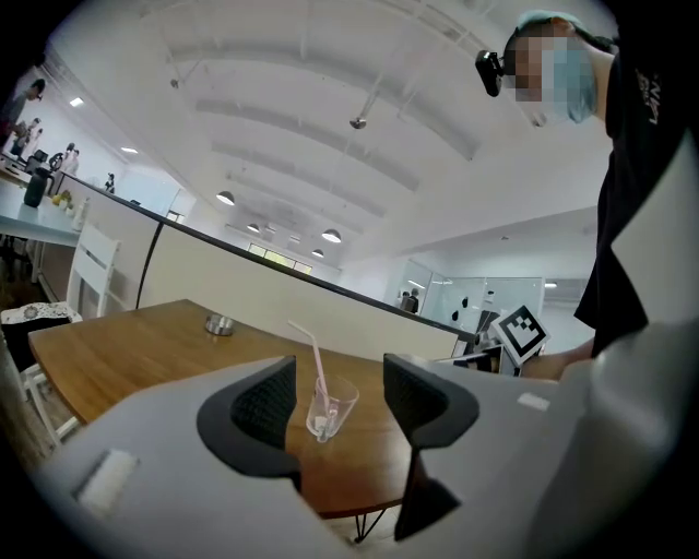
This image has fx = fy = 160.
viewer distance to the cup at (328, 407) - 0.2 m.
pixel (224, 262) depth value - 0.6 m.
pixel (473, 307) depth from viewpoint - 3.3 m.
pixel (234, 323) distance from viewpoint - 0.6 m.
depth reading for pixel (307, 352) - 0.6 m.
